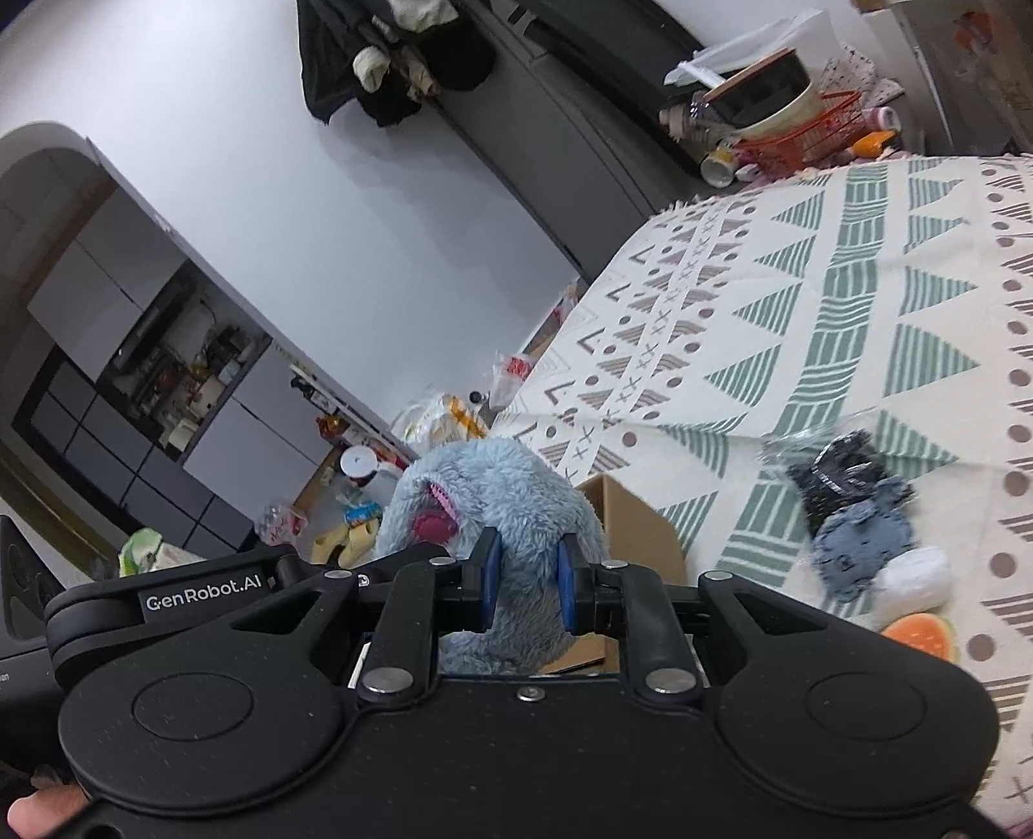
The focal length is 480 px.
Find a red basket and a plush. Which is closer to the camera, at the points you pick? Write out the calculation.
Red basket: pixel (798, 150), depth ~ 47.1 cm
Plush: pixel (471, 485), depth ~ 14.9 cm
Compare the depths: 14.9 < 47.1
Closer: plush
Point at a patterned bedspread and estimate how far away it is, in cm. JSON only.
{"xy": [877, 286], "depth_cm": 31.6}
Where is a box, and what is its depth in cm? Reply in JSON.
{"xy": [640, 537], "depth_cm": 26.9}
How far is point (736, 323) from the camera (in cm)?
42.9
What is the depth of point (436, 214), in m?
1.428
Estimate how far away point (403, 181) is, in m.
1.350
